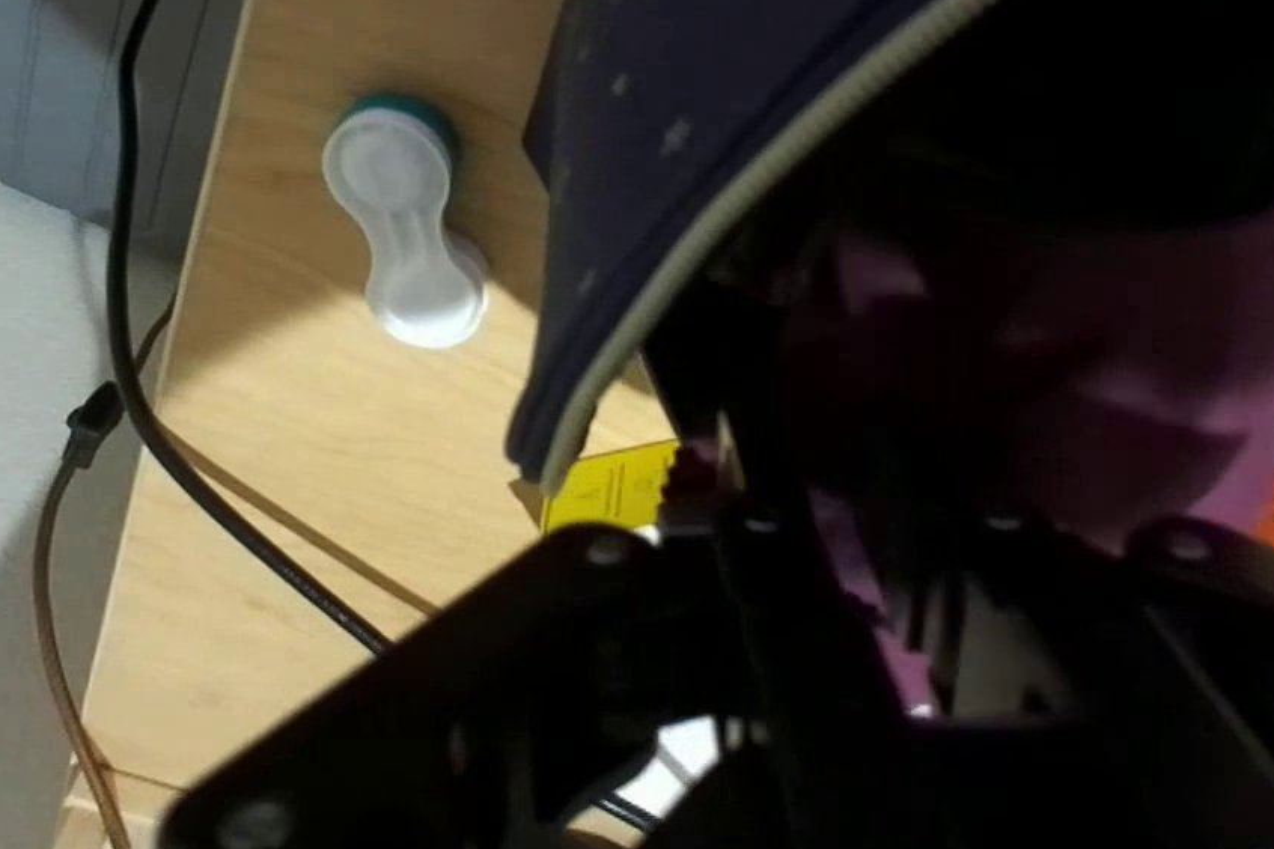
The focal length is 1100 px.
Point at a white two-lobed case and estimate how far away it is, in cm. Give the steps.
Pixel: (405, 232)
Edges: (374, 96), (435, 350)
Span in the image = √((435 - 374)² + (350 - 96)²) = 261 px
Real span ≈ 6.6 cm
Depth = focal length · real span / span in the image = 1100 · 6.6 / 261 = 27.8 cm
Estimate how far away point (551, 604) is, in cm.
11.0
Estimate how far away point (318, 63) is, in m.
0.251
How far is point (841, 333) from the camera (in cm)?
15.1
